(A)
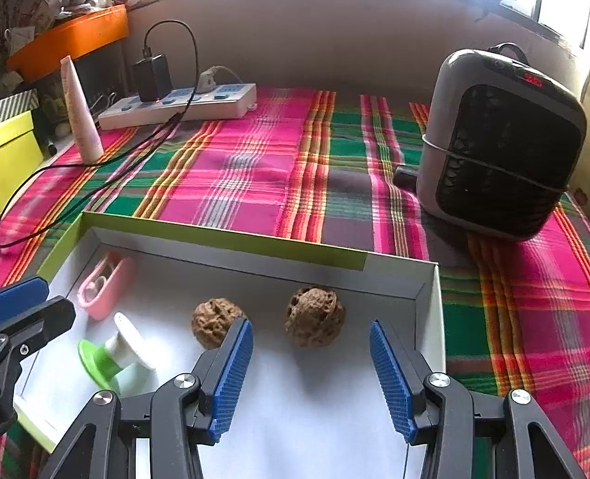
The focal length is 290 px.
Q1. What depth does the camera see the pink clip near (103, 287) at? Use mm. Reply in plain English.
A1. The camera is 148 mm from the pink clip near (103, 287).

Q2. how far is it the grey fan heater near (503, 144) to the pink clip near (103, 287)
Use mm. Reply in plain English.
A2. Straight line: 263 mm.

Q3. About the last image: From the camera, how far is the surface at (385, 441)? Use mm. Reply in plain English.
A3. Its depth is about 107 mm.

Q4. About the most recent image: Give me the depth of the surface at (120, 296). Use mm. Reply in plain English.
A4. I'd say 163 mm.

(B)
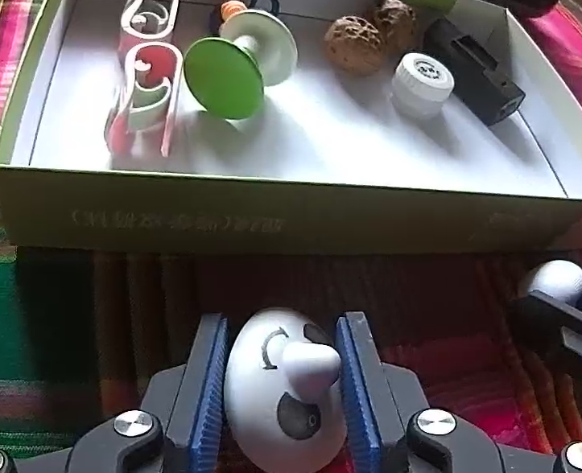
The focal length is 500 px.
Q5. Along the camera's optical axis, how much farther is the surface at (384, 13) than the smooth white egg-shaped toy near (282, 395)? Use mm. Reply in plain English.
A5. Roughly 120 mm.

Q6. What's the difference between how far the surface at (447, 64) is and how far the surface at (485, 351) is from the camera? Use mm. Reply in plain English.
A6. That's about 76 mm.

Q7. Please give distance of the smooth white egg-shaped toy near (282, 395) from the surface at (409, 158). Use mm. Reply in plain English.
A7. It comes to 128 mm.

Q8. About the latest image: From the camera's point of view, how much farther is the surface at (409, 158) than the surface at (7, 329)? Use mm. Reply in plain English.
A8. 80 mm behind.

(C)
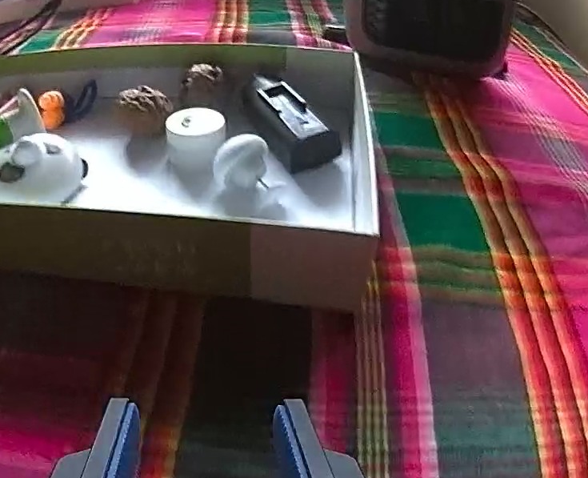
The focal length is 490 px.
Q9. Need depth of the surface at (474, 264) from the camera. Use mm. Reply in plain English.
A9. Its depth is about 190 mm.

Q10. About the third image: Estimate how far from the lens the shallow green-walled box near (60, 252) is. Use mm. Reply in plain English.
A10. Maybe 157 mm.

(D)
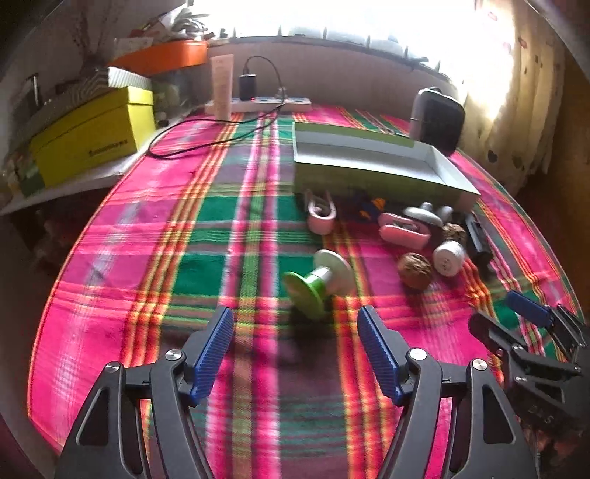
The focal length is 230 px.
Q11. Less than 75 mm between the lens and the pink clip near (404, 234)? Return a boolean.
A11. False

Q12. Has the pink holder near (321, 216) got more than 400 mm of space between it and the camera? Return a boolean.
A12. False

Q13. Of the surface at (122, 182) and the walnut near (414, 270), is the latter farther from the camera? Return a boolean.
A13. False

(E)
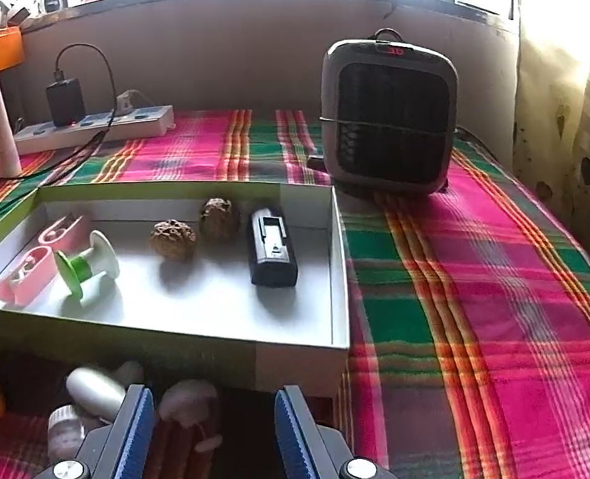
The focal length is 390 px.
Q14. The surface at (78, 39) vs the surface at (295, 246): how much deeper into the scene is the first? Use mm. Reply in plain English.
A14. The surface at (78, 39) is farther by 294 mm.

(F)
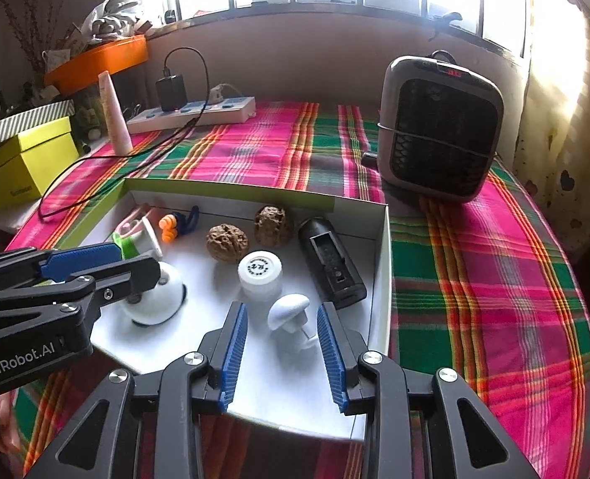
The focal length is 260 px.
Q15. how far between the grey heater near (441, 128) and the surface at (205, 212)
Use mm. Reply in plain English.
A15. Straight line: 219 mm.

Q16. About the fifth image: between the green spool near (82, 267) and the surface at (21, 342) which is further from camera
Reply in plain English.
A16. It would be the green spool near (82, 267).

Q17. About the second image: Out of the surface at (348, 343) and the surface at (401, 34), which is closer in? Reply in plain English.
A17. The closer one is the surface at (348, 343).

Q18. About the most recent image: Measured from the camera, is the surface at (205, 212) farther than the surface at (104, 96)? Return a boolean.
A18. False

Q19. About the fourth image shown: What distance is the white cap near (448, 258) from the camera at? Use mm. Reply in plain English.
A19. Around 158 mm.

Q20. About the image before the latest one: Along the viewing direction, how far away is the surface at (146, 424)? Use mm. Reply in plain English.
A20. I'd estimate 95 mm.

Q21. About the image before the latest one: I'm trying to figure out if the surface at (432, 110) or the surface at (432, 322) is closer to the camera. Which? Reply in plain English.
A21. Looks like the surface at (432, 322).

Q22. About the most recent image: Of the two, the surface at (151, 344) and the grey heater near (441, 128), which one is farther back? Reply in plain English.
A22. Farther: the grey heater near (441, 128)

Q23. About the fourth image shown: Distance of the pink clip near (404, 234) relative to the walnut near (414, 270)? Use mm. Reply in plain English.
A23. Around 46 mm, point to point.

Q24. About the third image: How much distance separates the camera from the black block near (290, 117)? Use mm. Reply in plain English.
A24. About 220 mm.

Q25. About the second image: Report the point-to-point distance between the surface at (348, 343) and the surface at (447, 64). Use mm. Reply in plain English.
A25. Around 183 mm.

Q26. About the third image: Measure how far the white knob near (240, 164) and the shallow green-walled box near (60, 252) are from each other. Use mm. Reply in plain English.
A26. ~84 mm

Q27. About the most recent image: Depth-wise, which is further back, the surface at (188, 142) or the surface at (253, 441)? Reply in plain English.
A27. It's the surface at (188, 142).

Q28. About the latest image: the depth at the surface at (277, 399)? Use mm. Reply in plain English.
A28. I'd say 116 mm.

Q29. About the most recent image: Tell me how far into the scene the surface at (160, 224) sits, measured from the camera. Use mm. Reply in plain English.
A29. 182 mm from the camera.

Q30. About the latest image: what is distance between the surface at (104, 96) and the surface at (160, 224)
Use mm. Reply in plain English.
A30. They're about 280 mm apart.

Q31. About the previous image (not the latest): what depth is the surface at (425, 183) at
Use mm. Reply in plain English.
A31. Around 330 mm.

